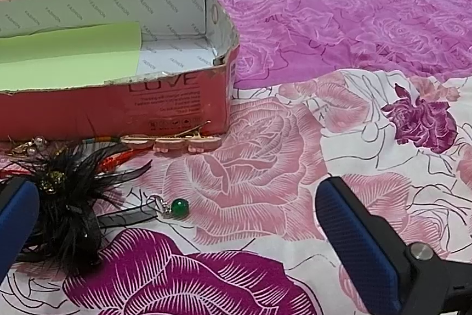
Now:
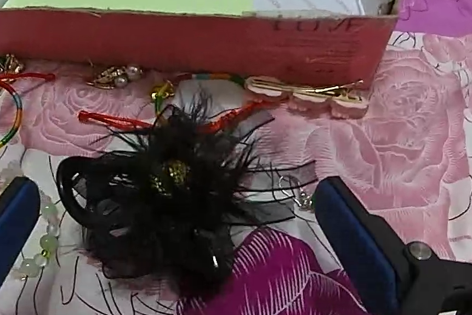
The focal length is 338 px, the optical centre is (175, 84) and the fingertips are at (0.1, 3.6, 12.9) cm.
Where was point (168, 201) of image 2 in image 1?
[47, 196]
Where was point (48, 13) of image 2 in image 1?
out of view
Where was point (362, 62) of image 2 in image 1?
[210, 110]
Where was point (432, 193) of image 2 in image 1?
[290, 193]
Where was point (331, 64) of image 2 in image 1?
[184, 115]
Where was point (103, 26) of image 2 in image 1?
[14, 104]
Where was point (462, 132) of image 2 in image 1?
[318, 145]
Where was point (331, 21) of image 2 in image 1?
[169, 78]
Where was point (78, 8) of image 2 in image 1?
out of view
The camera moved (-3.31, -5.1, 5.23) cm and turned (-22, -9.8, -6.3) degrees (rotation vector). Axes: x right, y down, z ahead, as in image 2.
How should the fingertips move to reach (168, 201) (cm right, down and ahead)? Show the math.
Match in image 1: (47, 196)
Lens distortion: significant, but it mostly cancels in the depth
Corrected for the turn = (47, 196) rotated by (22, 9.8, 6.3) degrees = (110, 50)
Parallax in y = 50 − 201 = -151 px
Pixels from centre = 50 − 84 = -34 px
Depth = (focal length × move down − pixels from centre × move ahead) ÷ parallax = (338 × (-5.1) − (-34) × 5.23) ÷ (-151) = (-1723.8 − (-177.82)) ÷ (-151) = -1545.98 ÷ (-151) = 10.2 cm
Right of the camera ≈ -0.2 cm
Down from the camera ≈ 3.7 cm
Offset = (right, down, depth) − fingertips = (-0.2, 3.7, 10.2) − (0.1, 3.6, 12.9) = (-0.3, 0.1, -2.7) cm
Between the fingers? maybe
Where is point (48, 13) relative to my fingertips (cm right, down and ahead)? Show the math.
Match in image 1: out of view, so can't triangulate
Estimated depth ≈ 16.5 cm
Right of the camera ≈ -6.6 cm
Down from the camera ≈ -3.7 cm
Offset = (right, down, depth) − fingertips = (-6.6, -3.7, 16.5) − (0.1, 3.6, 12.9) = (-6.7, -7.3, 3.6) cm
Between the fingers? no
